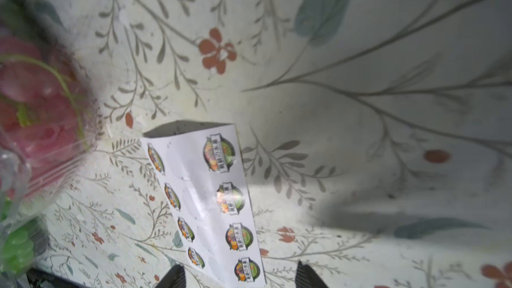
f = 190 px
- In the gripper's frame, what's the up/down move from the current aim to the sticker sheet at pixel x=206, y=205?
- up: 0.003 meters
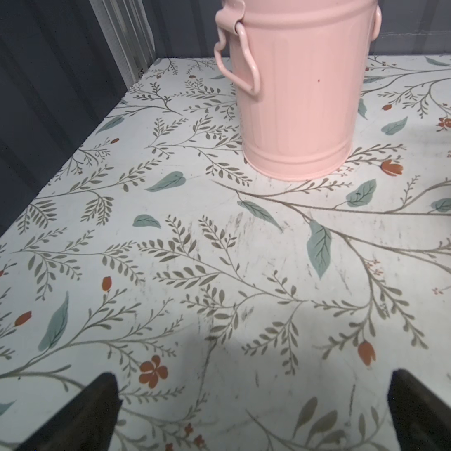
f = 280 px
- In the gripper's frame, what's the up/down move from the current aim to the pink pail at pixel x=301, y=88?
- up: 0.082 meters
